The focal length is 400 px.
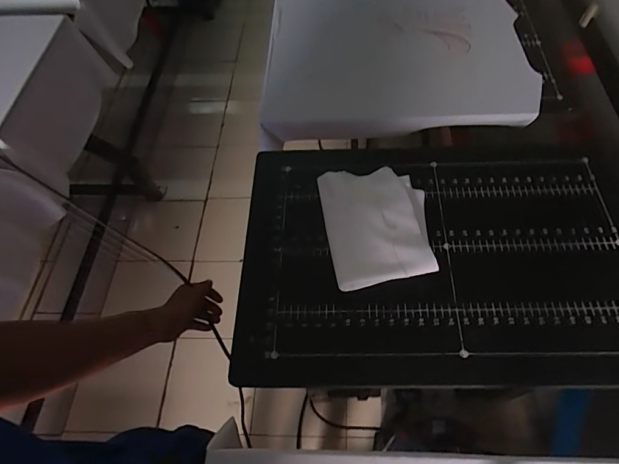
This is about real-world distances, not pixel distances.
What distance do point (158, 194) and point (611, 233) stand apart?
1841mm

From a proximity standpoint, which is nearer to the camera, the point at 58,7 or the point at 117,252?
the point at 58,7

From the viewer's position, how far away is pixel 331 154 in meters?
0.712

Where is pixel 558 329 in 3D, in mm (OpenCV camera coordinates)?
(333, 130, 523)

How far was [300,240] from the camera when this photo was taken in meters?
0.632

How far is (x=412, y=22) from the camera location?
0.971 m

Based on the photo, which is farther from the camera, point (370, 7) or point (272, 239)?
point (370, 7)

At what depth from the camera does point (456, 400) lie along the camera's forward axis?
1.198m

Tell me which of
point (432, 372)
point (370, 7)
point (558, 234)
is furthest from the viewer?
point (370, 7)

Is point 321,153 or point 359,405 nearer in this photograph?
point 321,153

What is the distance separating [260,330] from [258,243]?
14.1cm

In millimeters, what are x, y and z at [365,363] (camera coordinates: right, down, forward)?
(75, 174, 529)

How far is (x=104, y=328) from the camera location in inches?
20.85

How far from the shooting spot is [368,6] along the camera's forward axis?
37.86 inches

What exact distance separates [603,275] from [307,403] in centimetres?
102.3

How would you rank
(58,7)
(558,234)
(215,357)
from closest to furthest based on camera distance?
(558,234), (58,7), (215,357)

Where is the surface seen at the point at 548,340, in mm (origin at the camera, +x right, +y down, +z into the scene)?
(316, 143, 517)

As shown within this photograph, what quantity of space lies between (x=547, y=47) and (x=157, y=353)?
61.08 inches

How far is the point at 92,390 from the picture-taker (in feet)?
4.972

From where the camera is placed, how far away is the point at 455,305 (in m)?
0.551

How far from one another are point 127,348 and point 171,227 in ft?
4.641

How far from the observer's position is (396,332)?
544mm

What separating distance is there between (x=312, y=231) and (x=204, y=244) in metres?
1.234
